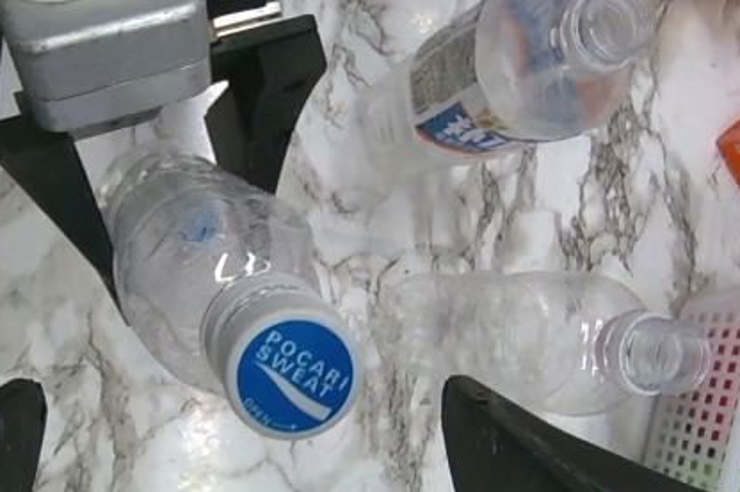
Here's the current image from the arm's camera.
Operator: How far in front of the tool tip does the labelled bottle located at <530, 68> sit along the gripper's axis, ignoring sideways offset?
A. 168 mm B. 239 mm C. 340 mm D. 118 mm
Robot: A.
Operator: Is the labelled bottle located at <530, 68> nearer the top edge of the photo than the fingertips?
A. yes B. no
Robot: A.
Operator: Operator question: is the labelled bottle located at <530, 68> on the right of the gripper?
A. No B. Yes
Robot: B.
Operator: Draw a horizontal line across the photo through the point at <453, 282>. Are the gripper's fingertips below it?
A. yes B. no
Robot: A.
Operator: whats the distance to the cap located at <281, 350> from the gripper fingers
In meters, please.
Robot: 0.015 m
